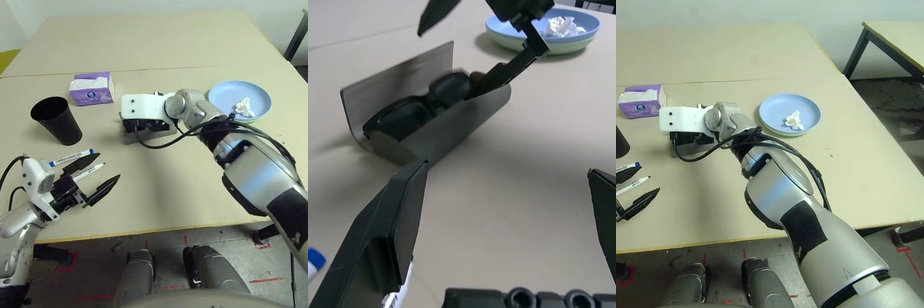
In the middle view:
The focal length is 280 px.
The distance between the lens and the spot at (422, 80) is 12.5 inches.
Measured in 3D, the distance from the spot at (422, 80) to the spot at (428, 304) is 9.1 inches.
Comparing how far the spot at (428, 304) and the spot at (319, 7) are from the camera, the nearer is the spot at (428, 304).
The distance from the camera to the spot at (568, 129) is 11.3 inches.
